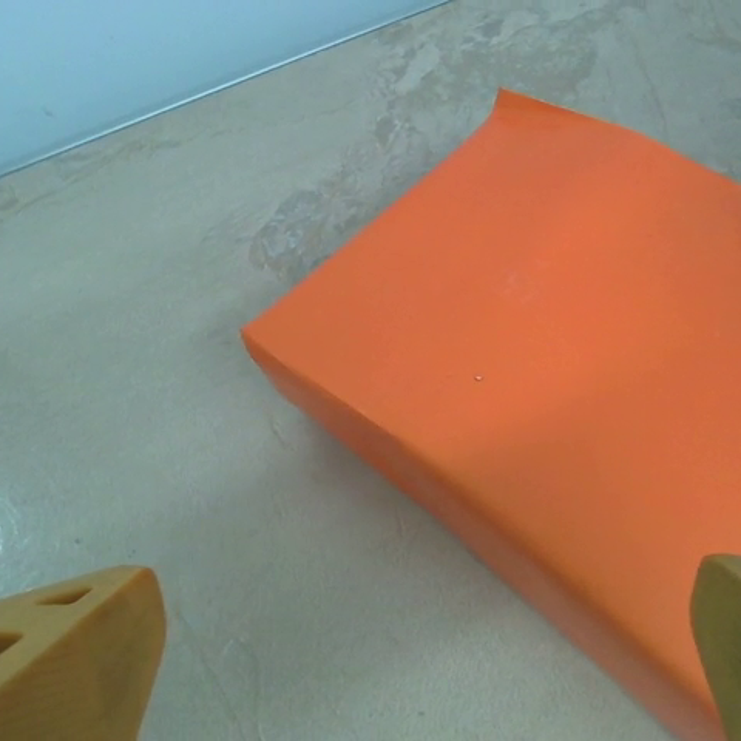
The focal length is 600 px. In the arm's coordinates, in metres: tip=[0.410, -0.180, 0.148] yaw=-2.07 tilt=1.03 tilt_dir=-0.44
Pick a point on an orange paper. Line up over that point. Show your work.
Orange paper: at (627, 369)
Going straight down, the gripper lands at: (452, 674)
Offset right in the picture ≈ 0.056 m
Offset up in the picture ≈ 0.074 m
Picture right, in the arm's axes = (cos(yaw), sin(yaw)) = (cos(-2.07), sin(-2.07)) = (-0.479, -0.878)
Picture up, in the arm's axes = (-sin(yaw), cos(yaw)) = (0.878, -0.479)
Move = offset right × picture right + offset up × picture up = 0.056 × (-0.479, -0.878) + 0.074 × (0.878, -0.479) = (0.038, -0.085) m
Goal = tip + move = (0.410, -0.180) + (0.038, -0.085) = (0.448, -0.265) m
Distance to move = √(0.038² + (-0.085)²) = 0.093 m
Already lined up (within 0.02 m)? 0.093 ≥ 0.02, so no
